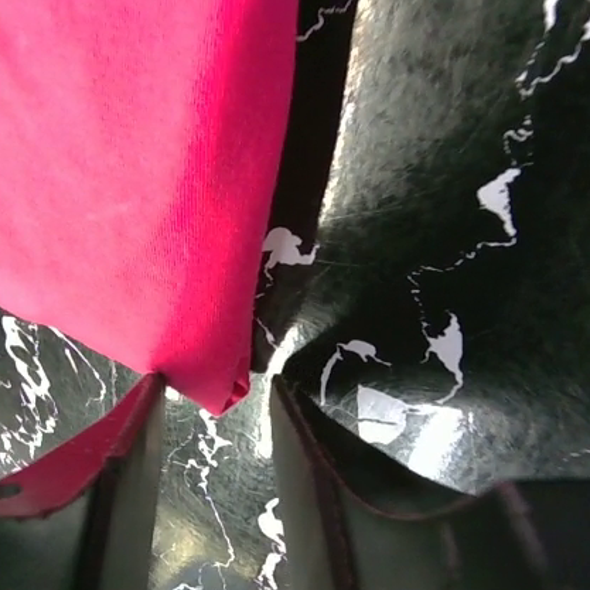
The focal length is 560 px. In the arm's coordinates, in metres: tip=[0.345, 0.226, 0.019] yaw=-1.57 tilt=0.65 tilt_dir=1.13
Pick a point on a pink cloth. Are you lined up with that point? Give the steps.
Pink cloth: pixel (61, 132)
Where the gripper would land if it went straight down: (215, 383)
Error right in the image ≈ -0.033 m
Error up in the image ≈ 0.064 m
Image right, in the arm's axes = (cos(yaw), sin(yaw)) = (cos(-1.57), sin(-1.57)) = (0.001, -1.000)
Image up, in the arm's axes = (-sin(yaw), cos(yaw)) = (1.000, 0.001)
Move = error right * image right + error up * image up = -0.033 * (0.001, -1.000) + 0.064 * (1.000, 0.001) = (0.064, 0.033) m
New position = tip + move = (0.345, 0.226) + (0.064, 0.033) = (0.409, 0.259) m
Length of the move = sqrt(0.064^2 + 0.033^2) = 0.072 m
Lined up (within 0.02 m)? 0.072 >= 0.02, so no
